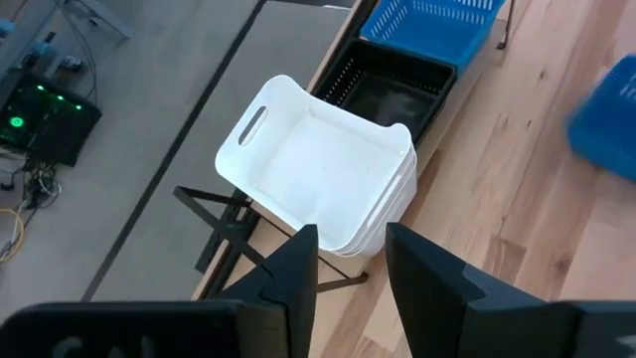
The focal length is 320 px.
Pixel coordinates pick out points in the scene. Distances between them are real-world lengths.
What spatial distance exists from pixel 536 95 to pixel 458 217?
0.20 meters

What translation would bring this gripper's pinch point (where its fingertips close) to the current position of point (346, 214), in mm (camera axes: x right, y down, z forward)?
(19, 19, 272)

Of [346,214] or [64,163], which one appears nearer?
[346,214]

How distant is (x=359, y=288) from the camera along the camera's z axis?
0.44 m

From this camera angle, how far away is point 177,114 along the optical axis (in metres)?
2.04

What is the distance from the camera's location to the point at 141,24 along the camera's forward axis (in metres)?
2.58

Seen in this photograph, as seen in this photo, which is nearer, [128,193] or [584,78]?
[584,78]

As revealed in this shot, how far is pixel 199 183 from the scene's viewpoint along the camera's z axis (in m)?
1.77

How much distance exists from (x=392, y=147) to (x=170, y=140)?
6.357ft

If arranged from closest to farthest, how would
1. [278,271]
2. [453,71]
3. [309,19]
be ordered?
[278,271] < [453,71] < [309,19]

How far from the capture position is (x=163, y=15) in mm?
2501

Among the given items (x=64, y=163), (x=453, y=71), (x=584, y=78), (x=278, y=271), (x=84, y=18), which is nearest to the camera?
(x=278, y=271)

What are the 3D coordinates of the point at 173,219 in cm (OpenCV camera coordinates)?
(-81.2, 20.4, 176.1)

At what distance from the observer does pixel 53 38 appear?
2640mm

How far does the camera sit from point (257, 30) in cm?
201.0

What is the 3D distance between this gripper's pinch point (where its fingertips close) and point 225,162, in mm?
298

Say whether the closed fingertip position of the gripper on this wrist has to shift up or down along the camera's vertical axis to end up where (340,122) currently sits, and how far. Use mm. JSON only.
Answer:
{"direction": "up", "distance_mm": 90}

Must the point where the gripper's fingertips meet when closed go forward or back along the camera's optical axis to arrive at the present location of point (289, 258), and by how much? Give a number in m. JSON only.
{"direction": "back", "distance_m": 0.031}

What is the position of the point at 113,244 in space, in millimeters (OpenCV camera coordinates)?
(-1222, 365, 1879)

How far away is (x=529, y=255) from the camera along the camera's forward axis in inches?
14.77

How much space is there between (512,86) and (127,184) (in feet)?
7.07

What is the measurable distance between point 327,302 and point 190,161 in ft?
5.35

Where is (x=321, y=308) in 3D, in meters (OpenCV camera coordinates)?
(0.000, 0.175, 0.445)

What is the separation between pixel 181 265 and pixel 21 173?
75.35 inches

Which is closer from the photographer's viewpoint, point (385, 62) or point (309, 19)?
point (385, 62)

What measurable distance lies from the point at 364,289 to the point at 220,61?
6.538ft

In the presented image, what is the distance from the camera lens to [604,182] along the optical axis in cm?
37.1
